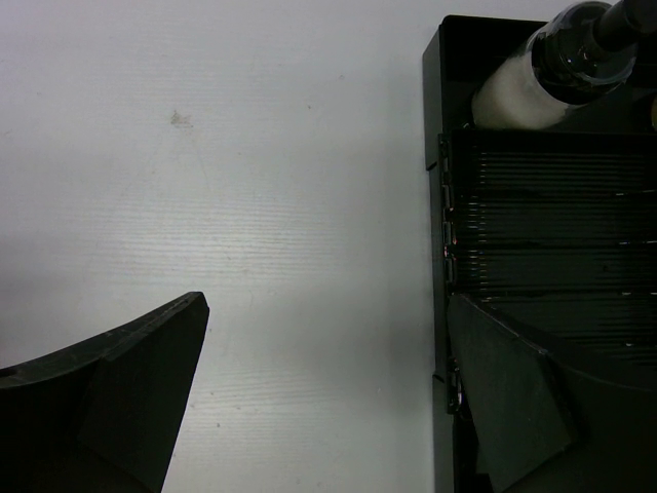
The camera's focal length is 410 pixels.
[INFO] left/right shift for the black slotted plastic tray at [553, 205] (cm): right by 19.8
[INFO] the black slotted plastic tray at [553, 205] z distance from camera (cm): 34.8
